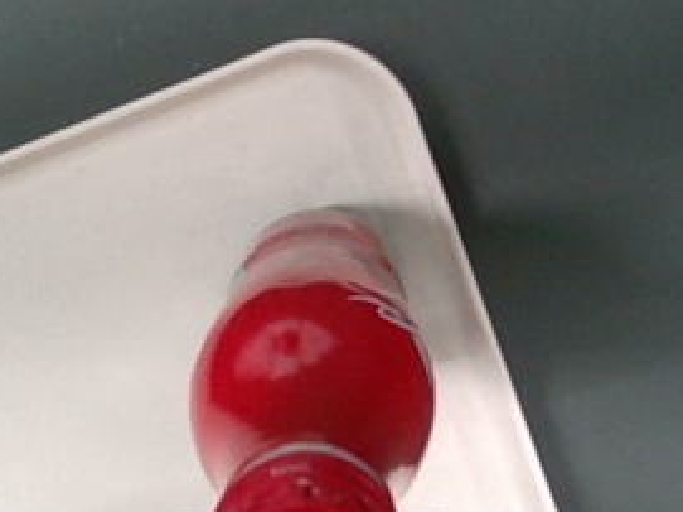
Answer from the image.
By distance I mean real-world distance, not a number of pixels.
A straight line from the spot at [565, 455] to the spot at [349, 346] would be 16.0 cm long.
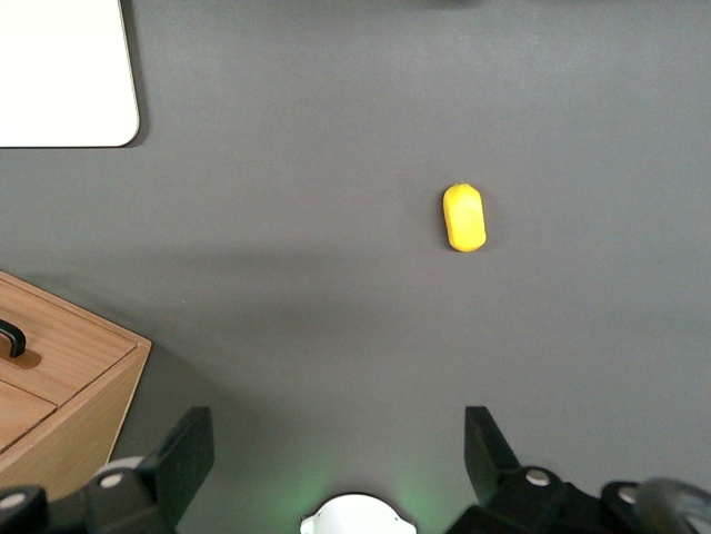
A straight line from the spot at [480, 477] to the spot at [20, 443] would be 47.5 cm long.
